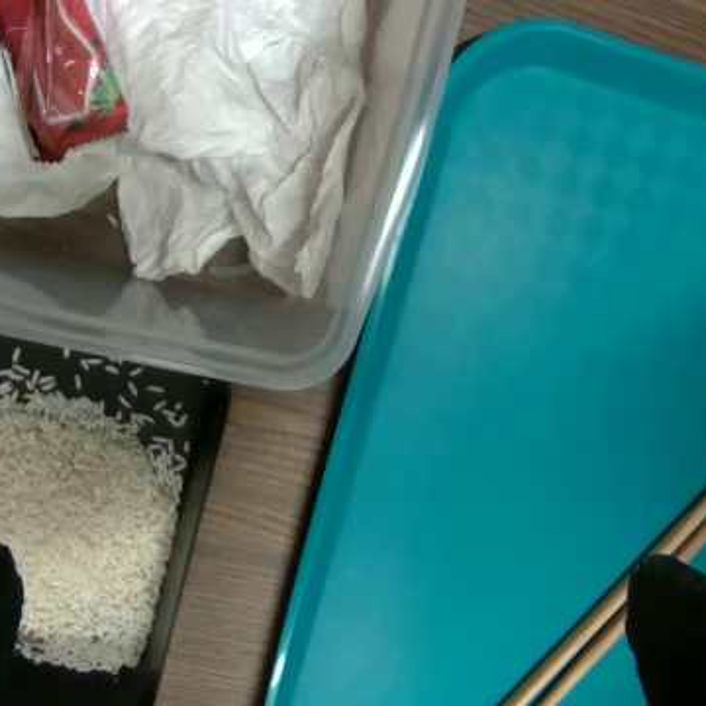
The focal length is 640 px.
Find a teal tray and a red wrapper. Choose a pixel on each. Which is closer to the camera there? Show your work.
Teal tray: pixel (675, 252), depth ≈ 28.8 cm
Red wrapper: pixel (71, 97), depth ≈ 21.8 cm
Depths: 21.8 < 28.8
Answer: red wrapper
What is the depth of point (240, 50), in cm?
22.9
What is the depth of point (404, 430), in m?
0.291
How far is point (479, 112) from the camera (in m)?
0.267
